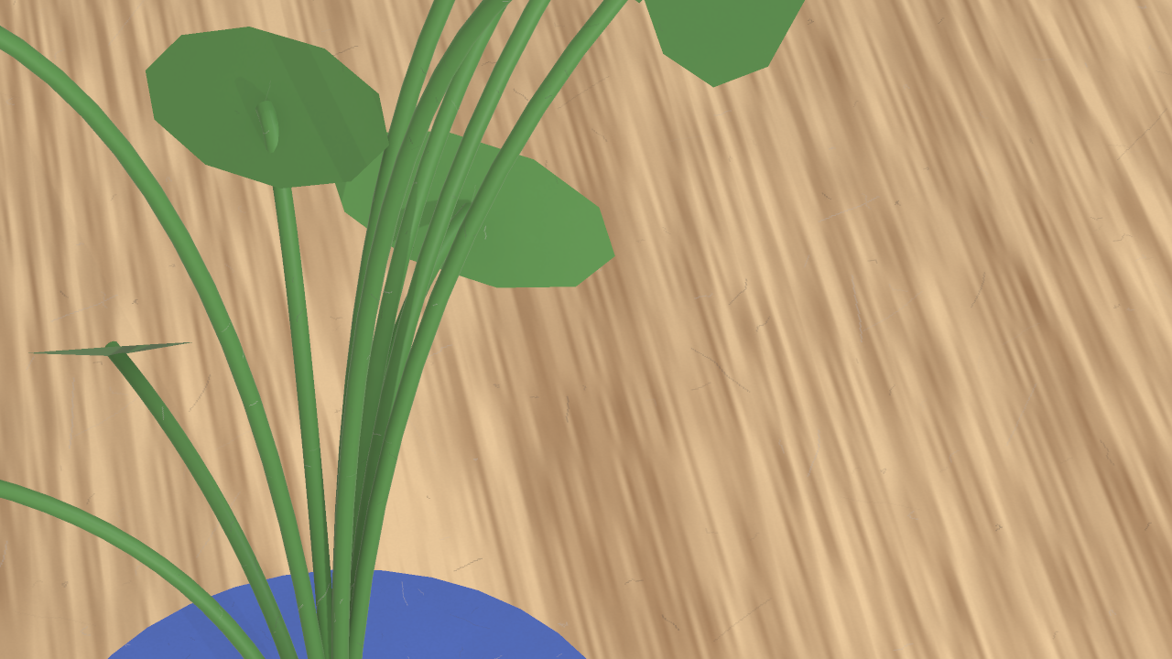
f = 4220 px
more remote of point 665,49 and point 434,587 = Point 434,587.
distance from camera to point 506,589 = 48 inches.
measured depth of point 236,653 = 40 inches.
est. distance point 701,620 to point 236,653 = 9 inches.
depth to point 360,536 = 37 inches.
point 701,620 depth from viewpoint = 47 inches.
point 479,294 z-depth = 52 inches.
